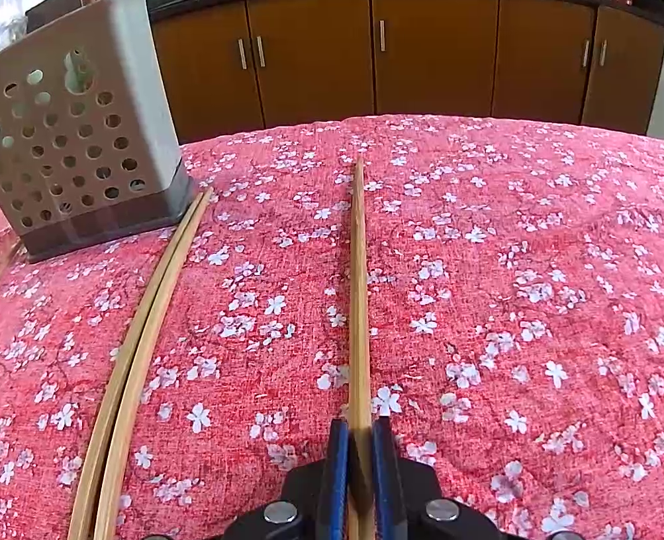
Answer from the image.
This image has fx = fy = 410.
Comparing the surface at 85,378 with the surface at 191,108, the nearer to the camera is the surface at 85,378.
The camera depth at the surface at 26,206 is 21.0 cm.
The camera is separated from the surface at 379,401 by 13.3 cm.
Taking depth into account, the surface at 621,377 and the surface at 143,112 are 25.6 cm apart.
Comparing the surface at 642,368 with the surface at 143,112, the object at greater depth is the surface at 143,112.
The depth of the surface at 621,377 is 12.5 cm.
A string stretched from the surface at 379,401 to the surface at 642,368 would measure 11.0 cm.
